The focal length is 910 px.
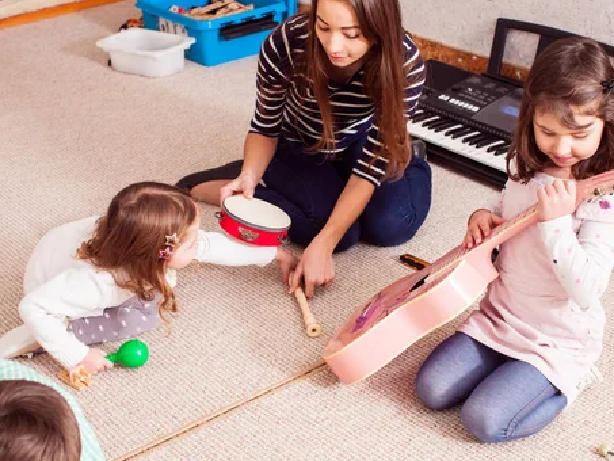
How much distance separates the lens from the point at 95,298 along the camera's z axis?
1.79m

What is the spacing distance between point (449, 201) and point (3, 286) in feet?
3.84

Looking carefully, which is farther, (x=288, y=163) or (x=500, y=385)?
(x=288, y=163)

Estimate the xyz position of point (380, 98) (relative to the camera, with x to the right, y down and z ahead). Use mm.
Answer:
(161, -290, 1995)

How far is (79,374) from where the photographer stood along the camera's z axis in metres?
1.80

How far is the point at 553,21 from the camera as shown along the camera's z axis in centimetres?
276

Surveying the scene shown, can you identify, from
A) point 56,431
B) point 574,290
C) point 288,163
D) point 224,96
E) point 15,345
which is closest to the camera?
point 56,431

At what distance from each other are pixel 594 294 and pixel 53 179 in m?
1.61

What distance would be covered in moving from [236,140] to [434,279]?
1265 millimetres

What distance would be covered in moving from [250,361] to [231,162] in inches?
35.5

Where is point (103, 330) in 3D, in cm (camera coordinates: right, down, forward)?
(-42, 21, 191)

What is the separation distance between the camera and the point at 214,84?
127 inches

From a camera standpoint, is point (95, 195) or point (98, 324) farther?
point (95, 195)

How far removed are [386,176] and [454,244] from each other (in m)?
0.29

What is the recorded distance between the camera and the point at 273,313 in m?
2.04

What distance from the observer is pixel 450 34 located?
3074 mm

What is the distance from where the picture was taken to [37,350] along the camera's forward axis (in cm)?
189

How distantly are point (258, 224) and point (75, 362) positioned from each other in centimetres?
48

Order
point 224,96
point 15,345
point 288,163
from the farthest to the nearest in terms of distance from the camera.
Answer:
point 224,96 → point 288,163 → point 15,345

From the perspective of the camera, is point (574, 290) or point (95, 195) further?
point (95, 195)

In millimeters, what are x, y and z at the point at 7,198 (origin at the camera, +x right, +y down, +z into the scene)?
(-808, -86, 2488)

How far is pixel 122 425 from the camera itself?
1.72m

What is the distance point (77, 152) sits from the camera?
9.00 feet
